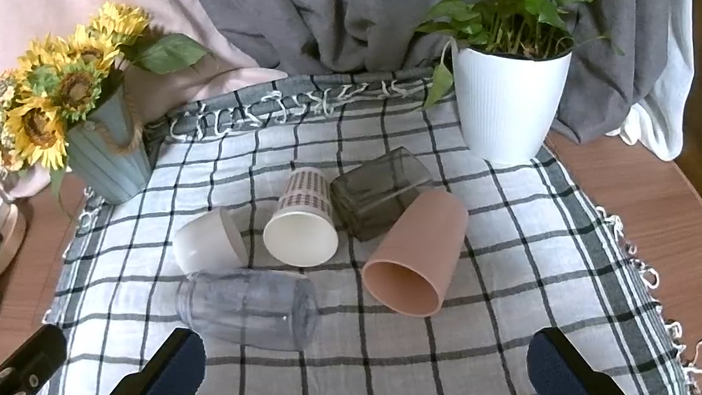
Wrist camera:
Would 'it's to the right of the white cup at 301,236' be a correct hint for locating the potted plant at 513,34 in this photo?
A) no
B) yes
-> B)
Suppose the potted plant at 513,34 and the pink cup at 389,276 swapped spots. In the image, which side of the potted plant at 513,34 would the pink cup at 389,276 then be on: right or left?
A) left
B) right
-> B)
